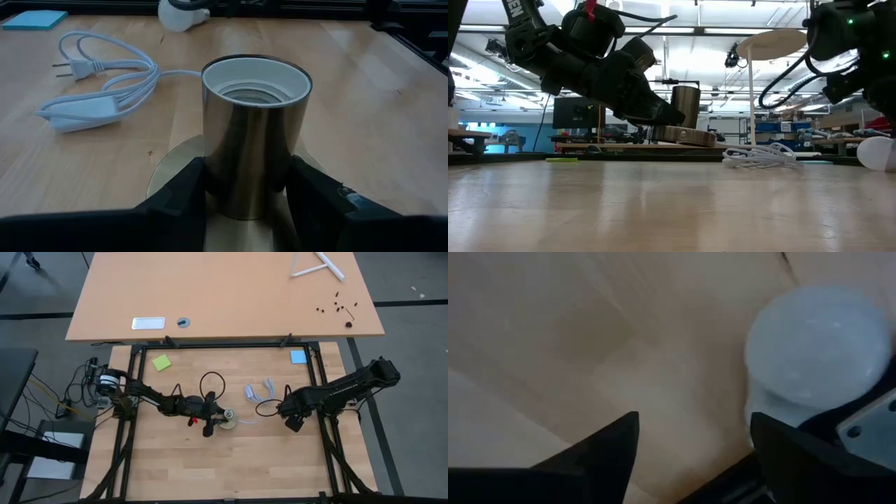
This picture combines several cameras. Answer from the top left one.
1. Give me the width of the socket @ column 255, row 133, please.
0.035 m
2. Estimate the distance between the camera and the socket @ column 255, row 133.
0.073 m
3. Whats the length of the socket @ column 255, row 133
0.069 m
